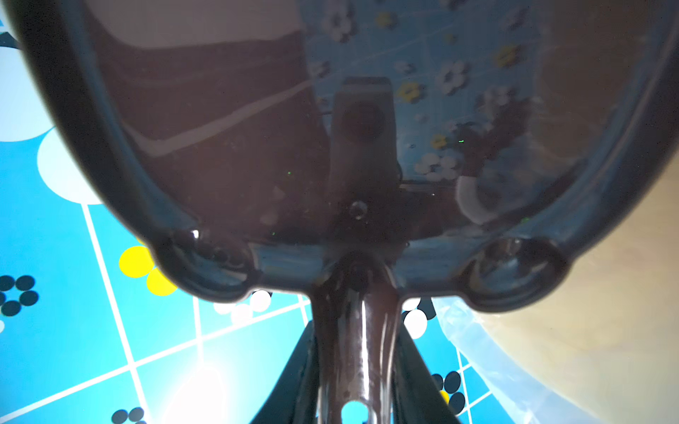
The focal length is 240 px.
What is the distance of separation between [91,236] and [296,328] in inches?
8.46

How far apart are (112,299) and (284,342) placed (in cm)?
16.9

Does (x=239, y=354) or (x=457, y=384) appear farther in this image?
(x=457, y=384)

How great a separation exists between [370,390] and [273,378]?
0.27 meters

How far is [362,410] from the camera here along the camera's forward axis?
57 mm

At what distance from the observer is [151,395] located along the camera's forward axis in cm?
23.3

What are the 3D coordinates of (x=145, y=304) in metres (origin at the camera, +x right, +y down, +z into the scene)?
(-0.203, 0.097, 0.233)

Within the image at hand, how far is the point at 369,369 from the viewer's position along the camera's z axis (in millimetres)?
66

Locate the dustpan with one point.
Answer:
(220,147)

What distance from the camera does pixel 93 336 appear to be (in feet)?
0.72

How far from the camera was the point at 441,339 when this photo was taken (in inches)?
12.82

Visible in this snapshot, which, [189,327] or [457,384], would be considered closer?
[189,327]

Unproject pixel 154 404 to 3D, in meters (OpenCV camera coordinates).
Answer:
(-0.195, 0.190, 0.234)

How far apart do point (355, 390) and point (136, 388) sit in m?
0.30

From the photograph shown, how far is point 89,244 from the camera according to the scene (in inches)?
8.70

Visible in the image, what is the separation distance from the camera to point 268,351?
26.4 centimetres

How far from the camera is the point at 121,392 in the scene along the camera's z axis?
0.743ft

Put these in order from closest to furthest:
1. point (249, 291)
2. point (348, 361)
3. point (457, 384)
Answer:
point (348, 361), point (249, 291), point (457, 384)
